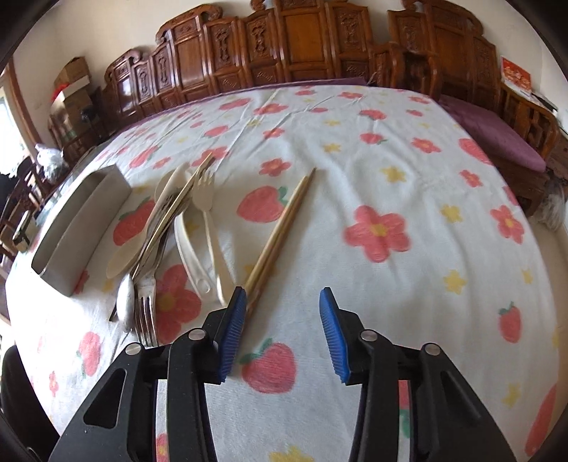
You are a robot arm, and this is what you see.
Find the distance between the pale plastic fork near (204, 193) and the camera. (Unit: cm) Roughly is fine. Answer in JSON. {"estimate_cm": 21}
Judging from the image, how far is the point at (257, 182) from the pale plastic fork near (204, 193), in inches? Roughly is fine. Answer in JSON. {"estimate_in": 2}
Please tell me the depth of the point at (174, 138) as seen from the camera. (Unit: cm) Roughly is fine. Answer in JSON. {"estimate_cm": 38}
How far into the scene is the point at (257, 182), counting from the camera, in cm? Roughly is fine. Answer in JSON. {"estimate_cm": 23}
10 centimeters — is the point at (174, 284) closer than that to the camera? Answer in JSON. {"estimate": false}
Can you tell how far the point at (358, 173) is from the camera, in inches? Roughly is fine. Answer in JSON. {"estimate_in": 8}
